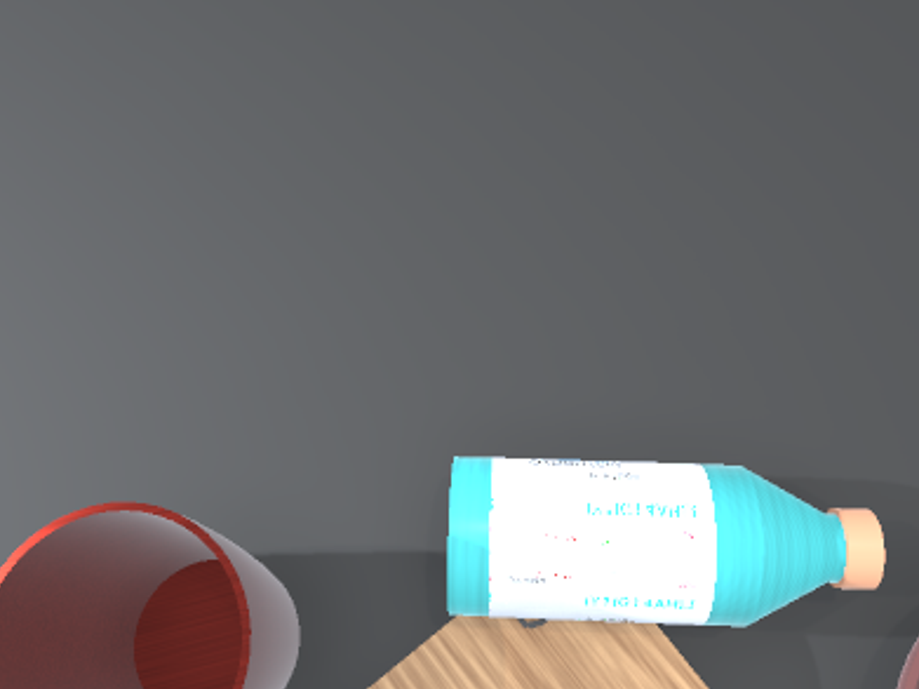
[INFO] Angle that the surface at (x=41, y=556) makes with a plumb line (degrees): 3°
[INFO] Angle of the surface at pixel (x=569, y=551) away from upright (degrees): 76°
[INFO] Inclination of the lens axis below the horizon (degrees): 73°
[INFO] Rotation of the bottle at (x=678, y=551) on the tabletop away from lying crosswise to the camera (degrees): 2°
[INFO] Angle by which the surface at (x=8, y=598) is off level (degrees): 88°
